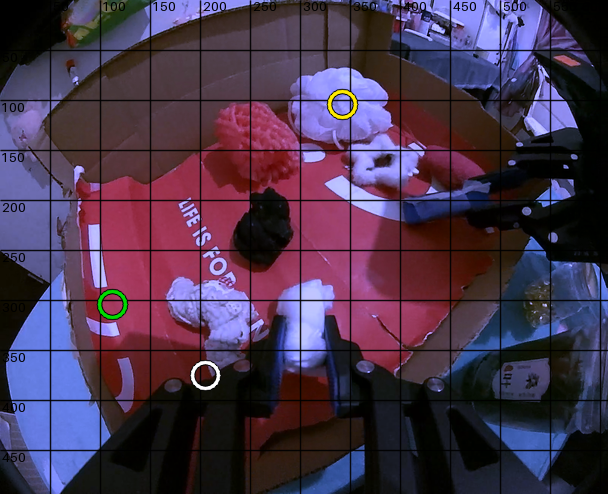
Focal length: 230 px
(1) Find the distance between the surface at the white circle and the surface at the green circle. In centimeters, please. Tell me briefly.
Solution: Looks like 7.7 cm.
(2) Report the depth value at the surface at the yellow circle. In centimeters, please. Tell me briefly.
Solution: It's roughly 16.4 cm from the lens.
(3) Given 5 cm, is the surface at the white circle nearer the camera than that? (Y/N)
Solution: N
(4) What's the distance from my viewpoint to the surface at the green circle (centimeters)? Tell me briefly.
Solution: It's about 11.0 cm away.
